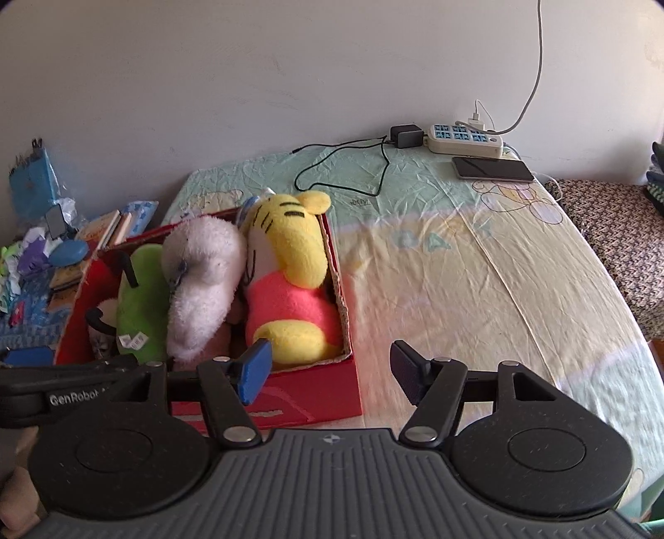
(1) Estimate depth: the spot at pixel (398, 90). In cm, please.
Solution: 59.3 centimeters
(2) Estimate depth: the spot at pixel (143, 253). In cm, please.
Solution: 25.7 centimeters
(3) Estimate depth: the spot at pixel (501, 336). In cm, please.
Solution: 31.4 centimeters
